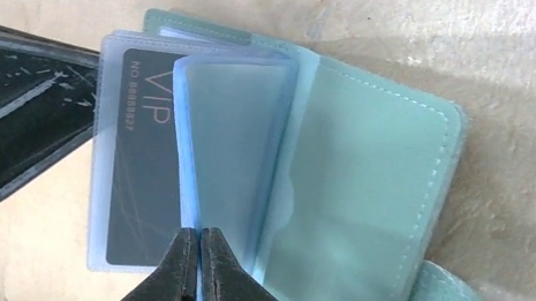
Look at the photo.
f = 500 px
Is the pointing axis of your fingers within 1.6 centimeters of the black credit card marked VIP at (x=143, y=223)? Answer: No
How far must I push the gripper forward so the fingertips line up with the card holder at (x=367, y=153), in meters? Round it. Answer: Something like 0.02 meters.
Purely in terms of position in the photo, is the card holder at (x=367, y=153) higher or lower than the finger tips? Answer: The card holder at (x=367, y=153) is higher in the photo.
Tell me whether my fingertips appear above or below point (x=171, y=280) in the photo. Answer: The fingertips appear above point (x=171, y=280) in the photo.
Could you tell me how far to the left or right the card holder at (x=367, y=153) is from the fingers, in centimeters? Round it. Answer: About 5 centimeters to the right, I think.
